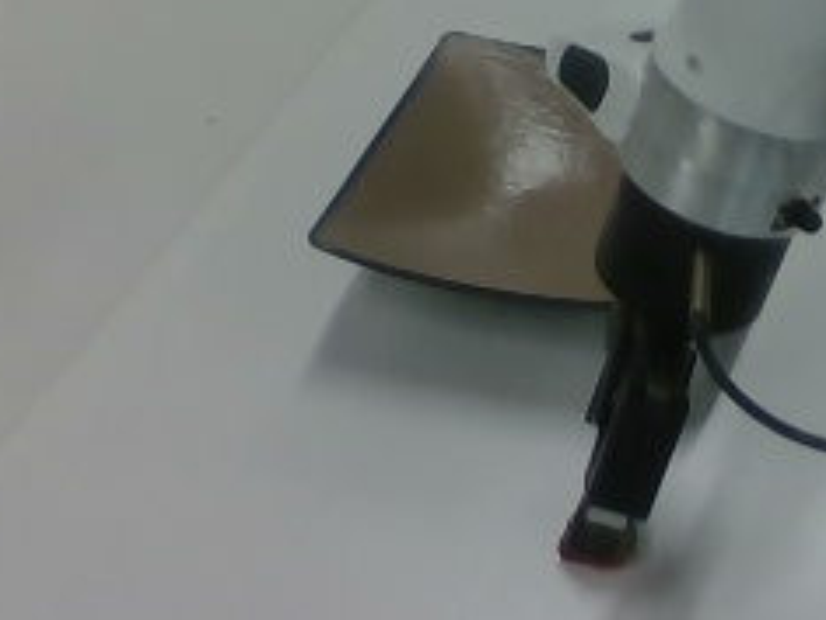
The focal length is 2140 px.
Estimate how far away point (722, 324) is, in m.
0.86
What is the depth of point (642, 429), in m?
0.84
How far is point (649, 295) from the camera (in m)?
0.85
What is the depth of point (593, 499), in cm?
85.4
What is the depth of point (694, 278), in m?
0.84
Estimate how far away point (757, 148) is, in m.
0.80
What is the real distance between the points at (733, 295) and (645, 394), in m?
0.05
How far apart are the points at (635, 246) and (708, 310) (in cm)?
3.9
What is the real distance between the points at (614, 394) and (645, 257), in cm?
7.7
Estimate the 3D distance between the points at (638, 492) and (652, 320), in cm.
7.0
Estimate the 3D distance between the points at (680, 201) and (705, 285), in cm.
4.2
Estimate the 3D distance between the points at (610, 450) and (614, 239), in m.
0.08
